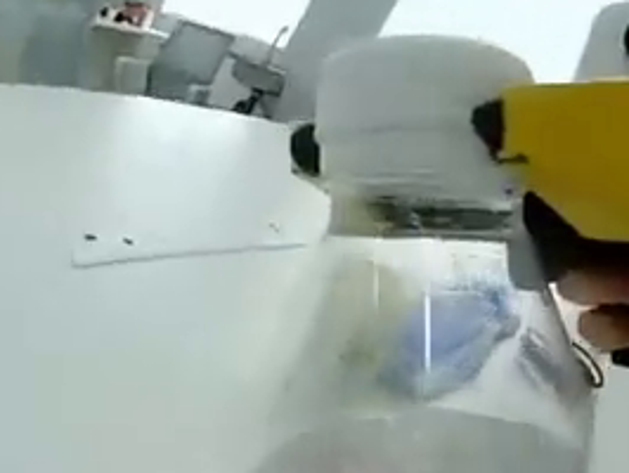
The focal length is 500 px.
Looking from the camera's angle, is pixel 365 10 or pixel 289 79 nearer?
pixel 365 10

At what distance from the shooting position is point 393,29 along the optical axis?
2851 mm

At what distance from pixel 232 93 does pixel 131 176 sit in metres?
2.804

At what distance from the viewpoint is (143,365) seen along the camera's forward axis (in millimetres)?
275

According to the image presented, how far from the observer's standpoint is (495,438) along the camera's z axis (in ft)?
0.186

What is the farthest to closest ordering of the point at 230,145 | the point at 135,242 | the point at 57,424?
the point at 230,145, the point at 135,242, the point at 57,424

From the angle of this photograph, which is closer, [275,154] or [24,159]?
[24,159]

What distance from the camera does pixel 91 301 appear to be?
12.20 inches

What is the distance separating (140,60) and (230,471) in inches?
125.39

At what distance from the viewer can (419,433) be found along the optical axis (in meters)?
0.058

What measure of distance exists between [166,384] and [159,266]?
0.138 m

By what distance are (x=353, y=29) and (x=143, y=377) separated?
3.040 m

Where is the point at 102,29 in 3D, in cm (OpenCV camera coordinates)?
(-151.2, -148.4, 305.3)

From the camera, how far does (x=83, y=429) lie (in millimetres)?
214

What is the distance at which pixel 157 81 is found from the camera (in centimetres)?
296.0

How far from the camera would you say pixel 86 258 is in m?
0.355

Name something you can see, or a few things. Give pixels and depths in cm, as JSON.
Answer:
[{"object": "cap", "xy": [403, 124], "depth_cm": 6.0}, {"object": "yellow-and-white block", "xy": [627, 171], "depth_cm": 5.4}, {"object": "thin flat strip", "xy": [190, 242], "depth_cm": 45.1}]

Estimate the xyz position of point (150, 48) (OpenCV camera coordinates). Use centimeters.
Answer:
(-115.2, -130.7, 312.1)
